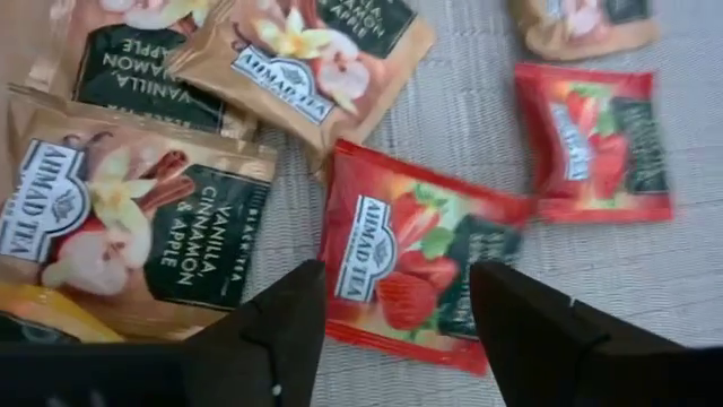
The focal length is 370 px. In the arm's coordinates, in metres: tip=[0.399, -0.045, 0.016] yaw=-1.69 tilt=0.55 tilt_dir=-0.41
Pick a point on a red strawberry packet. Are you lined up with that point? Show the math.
Red strawberry packet: at (420, 277)
Where the gripper would land: (387, 267)
Error right in the picture ≈ 0.012 m
Error up in the picture ≈ -0.004 m
Picture right, in the arm's axes = (cos(yaw), sin(yaw)) = (cos(-1.69), sin(-1.69)) = (-0.119, -0.993)
Picture up, in the arm's axes = (-sin(yaw), cos(yaw)) = (0.993, -0.119)
Move = error right × picture right + error up × picture up = 0.012 × (-0.119, -0.993) + (-0.004) × (0.993, -0.119) = (-0.005, -0.011) m
Goal = tip + move = (0.399, -0.045) + (-0.005, -0.011) = (0.394, -0.056) m
Distance to move = √((-0.005)² + (-0.011)²) = 0.012 m
Lined up (within 0.02 m)? 0.012 < 0.02, so yes
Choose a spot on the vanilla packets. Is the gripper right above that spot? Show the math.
Vanilla packets: at (147, 226)
Where the gripper would land: (387, 267)
Error right in the picture ≈ -0.076 m
Error up in the picture ≈ 0.011 m
Picture right, in the arm's axes = (cos(yaw), sin(yaw)) = (cos(-1.69), sin(-1.69)) = (-0.119, -0.993)
Picture up, in the arm's axes = (-sin(yaw), cos(yaw)) = (0.993, -0.119)
Move = error right × picture right + error up × picture up = -0.076 × (-0.119, -0.993) + 0.011 × (0.993, -0.119) = (0.020, 0.074) m
Goal = tip + move = (0.399, -0.045) + (0.020, 0.074) = (0.419, 0.029) m
Distance to move = √(0.020² + 0.074²) = 0.077 m
Lined up (within 0.02 m)? 0.077 ≥ 0.02, so no
